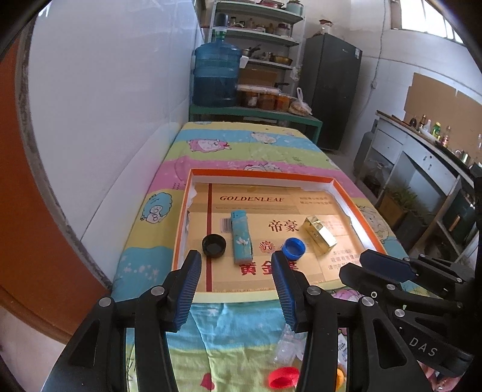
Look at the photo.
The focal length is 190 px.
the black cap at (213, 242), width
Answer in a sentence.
From the image, the width of the black cap at (213, 242) is estimated at 30 millimeters.

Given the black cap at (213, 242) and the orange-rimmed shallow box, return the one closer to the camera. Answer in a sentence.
In the comparison between the black cap at (213, 242) and the orange-rimmed shallow box, the closer to the camera is the black cap.

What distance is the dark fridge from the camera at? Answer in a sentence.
From the lens, the dark fridge is about 1419 millimeters away.

